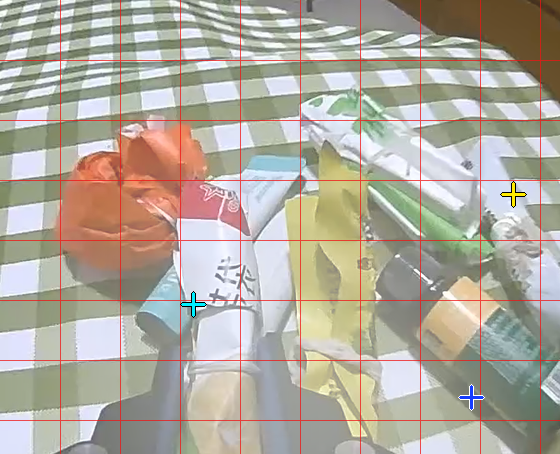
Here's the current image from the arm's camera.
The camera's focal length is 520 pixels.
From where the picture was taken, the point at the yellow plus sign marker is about eighteen centimetres away.
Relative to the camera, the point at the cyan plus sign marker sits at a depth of twelve centimetres.
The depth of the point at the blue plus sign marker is fourteen centimetres.
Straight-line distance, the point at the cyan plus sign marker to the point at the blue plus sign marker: nine centimetres.
